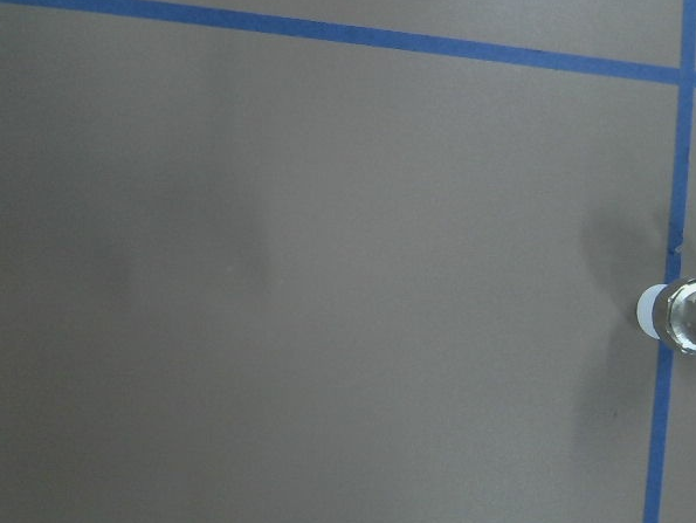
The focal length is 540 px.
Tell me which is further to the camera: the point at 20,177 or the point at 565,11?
the point at 565,11

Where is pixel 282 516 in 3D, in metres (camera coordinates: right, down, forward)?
(-0.037, 0.142, 0.304)

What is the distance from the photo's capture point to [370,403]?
308 millimetres

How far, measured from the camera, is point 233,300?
30.1 cm

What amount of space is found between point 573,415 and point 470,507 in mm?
80

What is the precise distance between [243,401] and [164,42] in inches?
7.94

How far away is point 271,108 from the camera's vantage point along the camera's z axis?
30.2 centimetres

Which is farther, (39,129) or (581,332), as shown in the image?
(581,332)

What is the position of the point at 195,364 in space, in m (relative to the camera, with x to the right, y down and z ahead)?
(-0.083, 0.057, 0.300)

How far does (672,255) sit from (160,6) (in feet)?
1.072

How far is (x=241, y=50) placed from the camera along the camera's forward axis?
30.0cm

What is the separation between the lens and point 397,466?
31.0 centimetres

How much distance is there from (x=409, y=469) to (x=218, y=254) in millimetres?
163

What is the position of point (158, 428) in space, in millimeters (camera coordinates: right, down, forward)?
(-103, 91, 298)

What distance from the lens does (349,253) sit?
0.306 m

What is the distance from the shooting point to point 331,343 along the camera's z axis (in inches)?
12.04

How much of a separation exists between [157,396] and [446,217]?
189mm

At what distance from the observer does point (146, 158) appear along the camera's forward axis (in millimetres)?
296

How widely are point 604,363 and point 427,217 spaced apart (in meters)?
0.137

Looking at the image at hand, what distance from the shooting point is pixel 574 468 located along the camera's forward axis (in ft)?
1.044
